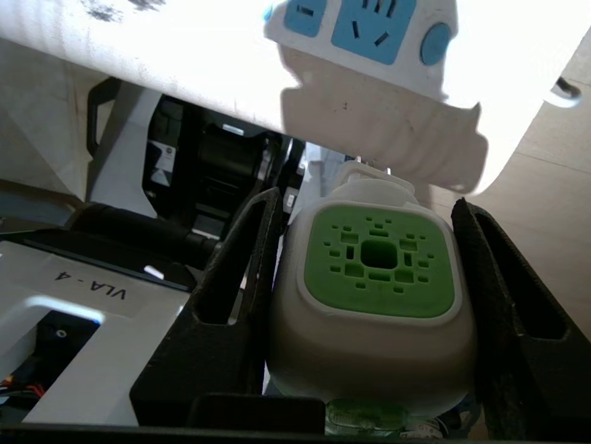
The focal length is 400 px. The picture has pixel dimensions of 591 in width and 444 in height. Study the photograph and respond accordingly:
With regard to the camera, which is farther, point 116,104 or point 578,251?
point 578,251

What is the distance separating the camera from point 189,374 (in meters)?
0.068

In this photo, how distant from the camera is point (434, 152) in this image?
0.260 metres

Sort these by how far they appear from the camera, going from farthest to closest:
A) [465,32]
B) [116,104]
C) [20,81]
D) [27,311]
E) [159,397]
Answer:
[20,81], [116,104], [27,311], [465,32], [159,397]

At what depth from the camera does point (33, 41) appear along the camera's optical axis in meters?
0.276

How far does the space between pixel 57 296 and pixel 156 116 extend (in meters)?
0.540

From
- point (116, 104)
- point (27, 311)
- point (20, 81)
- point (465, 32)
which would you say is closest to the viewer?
point (465, 32)

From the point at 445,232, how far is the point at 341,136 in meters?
0.188

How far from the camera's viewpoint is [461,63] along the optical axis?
0.225 metres

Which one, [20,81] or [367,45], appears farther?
[20,81]

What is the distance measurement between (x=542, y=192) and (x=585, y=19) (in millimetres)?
1010

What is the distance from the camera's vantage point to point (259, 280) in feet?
0.286

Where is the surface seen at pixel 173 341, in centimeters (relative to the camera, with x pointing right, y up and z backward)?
(-2.2, -2.1, -7.3)

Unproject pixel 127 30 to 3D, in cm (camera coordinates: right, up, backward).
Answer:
(-10.3, 11.9, -25.8)

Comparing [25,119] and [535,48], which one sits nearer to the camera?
[535,48]

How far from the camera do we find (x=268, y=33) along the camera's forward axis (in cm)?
23.8

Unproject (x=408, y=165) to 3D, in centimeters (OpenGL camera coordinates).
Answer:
(7.8, 3.9, -26.9)

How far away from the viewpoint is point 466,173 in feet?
0.864

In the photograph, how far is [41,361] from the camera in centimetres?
36.3

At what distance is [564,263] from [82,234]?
50.70 inches

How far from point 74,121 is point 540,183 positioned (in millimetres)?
1309

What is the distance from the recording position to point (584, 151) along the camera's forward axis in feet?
3.280

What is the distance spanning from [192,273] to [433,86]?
0.306 metres
